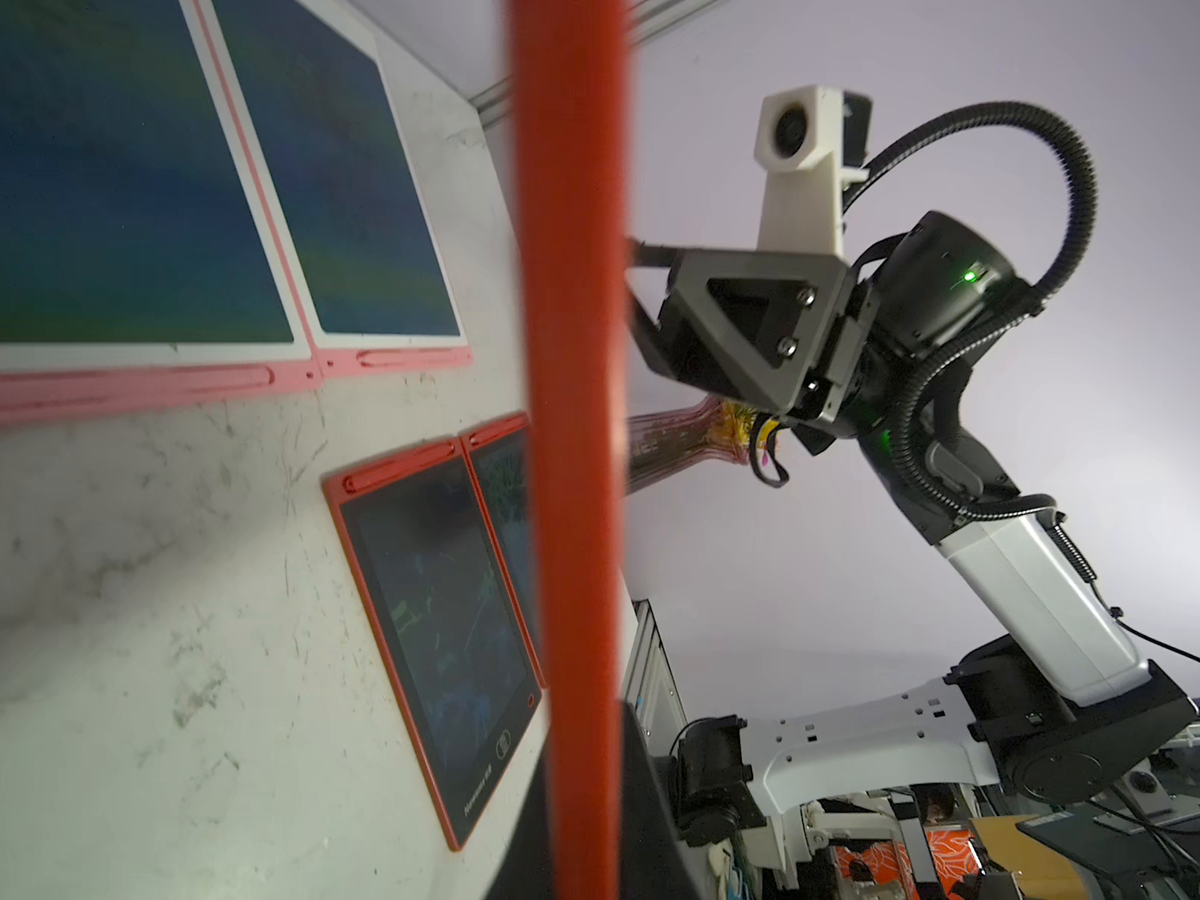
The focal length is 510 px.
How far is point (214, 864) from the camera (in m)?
0.19
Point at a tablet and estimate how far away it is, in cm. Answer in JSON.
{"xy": [423, 557], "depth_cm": 34.4}
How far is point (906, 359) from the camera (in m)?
0.30
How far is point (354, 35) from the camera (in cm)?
42.4
